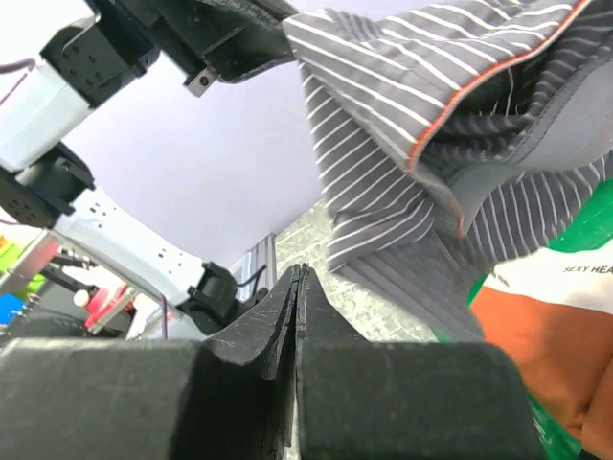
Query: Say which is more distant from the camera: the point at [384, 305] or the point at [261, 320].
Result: The point at [384, 305].
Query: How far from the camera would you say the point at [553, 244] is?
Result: 37 cm.
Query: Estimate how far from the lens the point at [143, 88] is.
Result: 70 cm.
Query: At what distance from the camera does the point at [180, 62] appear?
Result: 23 cm.
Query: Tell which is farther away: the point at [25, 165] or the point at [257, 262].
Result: The point at [257, 262].
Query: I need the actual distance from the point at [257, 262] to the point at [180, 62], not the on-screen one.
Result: 63 cm.
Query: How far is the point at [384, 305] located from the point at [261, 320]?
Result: 41 cm.
